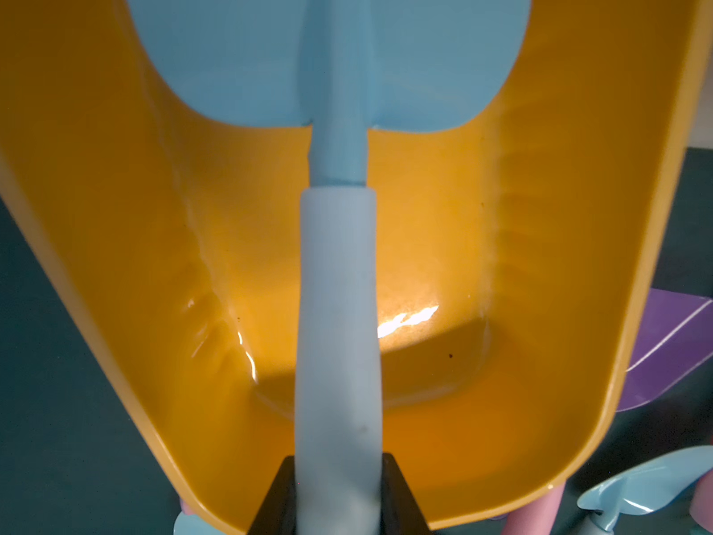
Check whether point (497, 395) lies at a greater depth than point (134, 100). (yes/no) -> yes
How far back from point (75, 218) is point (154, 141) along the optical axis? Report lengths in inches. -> 1.4in
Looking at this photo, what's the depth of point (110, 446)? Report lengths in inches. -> 6.9in
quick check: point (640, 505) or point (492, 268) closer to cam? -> point (492, 268)
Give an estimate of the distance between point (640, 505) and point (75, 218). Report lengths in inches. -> 15.4in
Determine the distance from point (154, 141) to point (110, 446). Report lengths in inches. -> 7.2in
